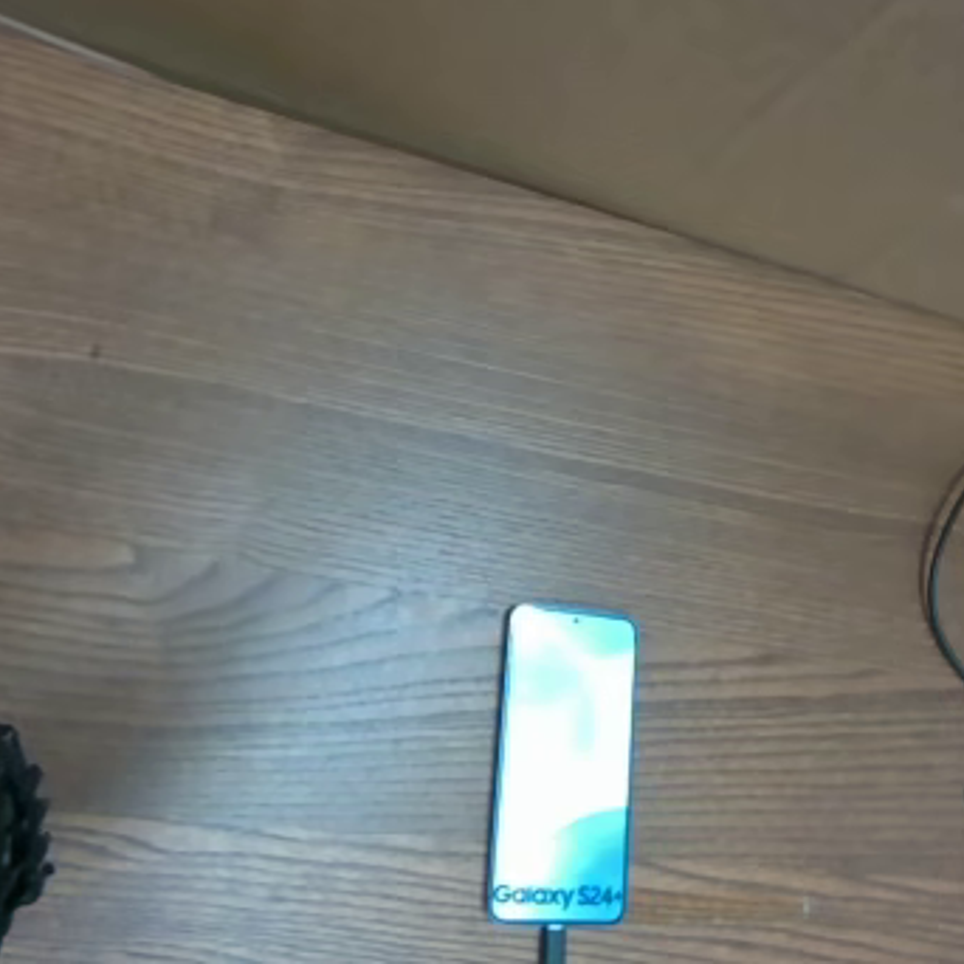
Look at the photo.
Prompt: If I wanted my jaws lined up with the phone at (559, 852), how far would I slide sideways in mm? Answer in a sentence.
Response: The left/right gap between the gripper fingers and the phone measures 36mm right.

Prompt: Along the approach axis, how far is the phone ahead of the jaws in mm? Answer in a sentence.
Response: The phone lies ahead of the gripper tips, along the gripper axis, by 262mm.

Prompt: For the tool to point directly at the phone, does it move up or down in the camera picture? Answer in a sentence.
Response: The gripper, to aim squarely at the phone, must move in the image down.

